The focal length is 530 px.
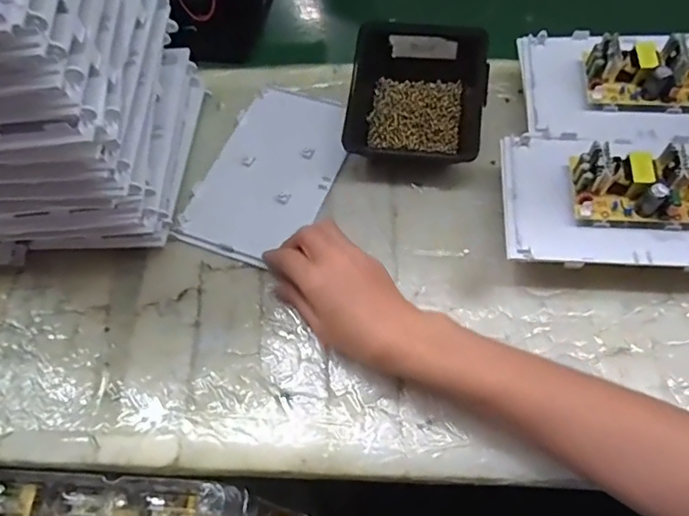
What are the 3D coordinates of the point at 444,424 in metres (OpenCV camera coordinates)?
(0.077, 0.128, 0.396)

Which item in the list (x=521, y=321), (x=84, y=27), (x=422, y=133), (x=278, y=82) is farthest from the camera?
(x=278, y=82)

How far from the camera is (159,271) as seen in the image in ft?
1.578

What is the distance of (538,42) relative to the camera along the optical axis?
1.682 ft

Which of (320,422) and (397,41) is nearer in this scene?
(320,422)

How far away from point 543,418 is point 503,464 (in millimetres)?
68

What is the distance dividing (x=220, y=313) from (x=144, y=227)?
9.3 centimetres

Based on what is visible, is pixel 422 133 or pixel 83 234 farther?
pixel 422 133

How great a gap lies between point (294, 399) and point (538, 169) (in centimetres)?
27.9

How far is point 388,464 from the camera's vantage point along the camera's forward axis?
386mm

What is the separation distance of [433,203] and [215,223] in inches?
7.97

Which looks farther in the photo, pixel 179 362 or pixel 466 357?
pixel 179 362

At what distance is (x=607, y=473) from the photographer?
0.315m

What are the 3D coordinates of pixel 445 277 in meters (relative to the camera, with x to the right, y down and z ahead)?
(0.088, 0.018, 0.457)

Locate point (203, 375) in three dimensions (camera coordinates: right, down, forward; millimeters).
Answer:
(-113, 96, 432)

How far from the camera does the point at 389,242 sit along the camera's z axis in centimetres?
47.9

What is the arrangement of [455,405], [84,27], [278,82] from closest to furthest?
1. [84,27]
2. [455,405]
3. [278,82]

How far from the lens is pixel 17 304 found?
476 mm

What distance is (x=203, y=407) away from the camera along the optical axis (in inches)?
16.50

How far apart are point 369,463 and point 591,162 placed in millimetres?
289

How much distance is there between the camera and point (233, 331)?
45.1cm

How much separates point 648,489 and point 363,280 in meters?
0.226

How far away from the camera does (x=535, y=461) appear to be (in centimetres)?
37.1
